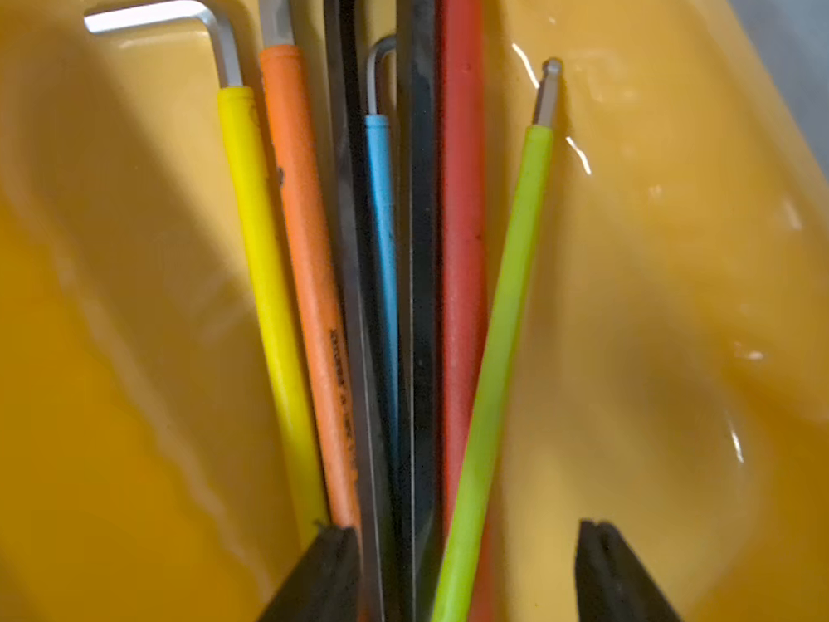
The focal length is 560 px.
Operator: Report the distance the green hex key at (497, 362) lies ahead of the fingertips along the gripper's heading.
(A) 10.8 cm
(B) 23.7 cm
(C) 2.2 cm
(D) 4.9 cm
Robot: D
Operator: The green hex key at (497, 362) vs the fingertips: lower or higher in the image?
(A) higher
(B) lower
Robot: A
